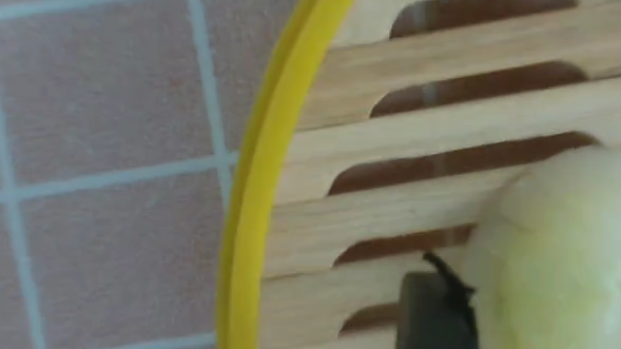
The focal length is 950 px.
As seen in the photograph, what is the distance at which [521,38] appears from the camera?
188 millimetres

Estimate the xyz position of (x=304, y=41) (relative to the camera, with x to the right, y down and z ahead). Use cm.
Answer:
(-0.1, -2.1, 15.1)

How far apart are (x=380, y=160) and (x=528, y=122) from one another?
0.030 metres

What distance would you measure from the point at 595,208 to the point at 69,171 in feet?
0.380

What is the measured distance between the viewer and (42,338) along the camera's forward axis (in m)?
0.226

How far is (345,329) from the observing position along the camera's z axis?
196 millimetres

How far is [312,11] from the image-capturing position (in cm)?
15.1

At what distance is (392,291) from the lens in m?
0.194

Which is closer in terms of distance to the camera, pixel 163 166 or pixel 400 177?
pixel 400 177

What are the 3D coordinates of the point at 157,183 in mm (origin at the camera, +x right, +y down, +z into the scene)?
(-36, 2, 221)

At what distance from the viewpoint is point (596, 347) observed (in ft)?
0.598

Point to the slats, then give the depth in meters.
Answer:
(545,22), 0.187 meters

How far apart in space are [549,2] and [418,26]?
1.02 inches

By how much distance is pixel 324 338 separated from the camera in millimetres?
194

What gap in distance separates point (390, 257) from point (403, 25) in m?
0.047

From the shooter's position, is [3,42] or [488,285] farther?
[3,42]

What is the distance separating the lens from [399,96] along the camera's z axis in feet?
0.621

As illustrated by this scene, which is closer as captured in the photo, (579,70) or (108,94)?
(579,70)
